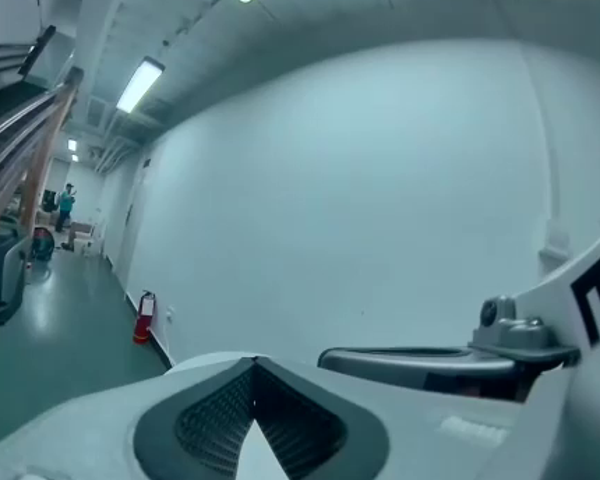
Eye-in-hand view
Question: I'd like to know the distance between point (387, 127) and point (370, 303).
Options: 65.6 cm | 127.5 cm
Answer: 65.6 cm

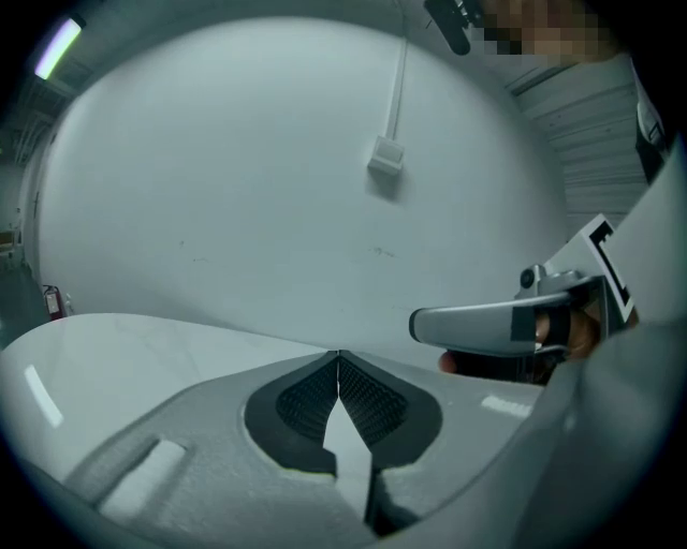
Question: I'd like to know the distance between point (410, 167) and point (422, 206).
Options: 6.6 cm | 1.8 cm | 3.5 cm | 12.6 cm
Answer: 12.6 cm

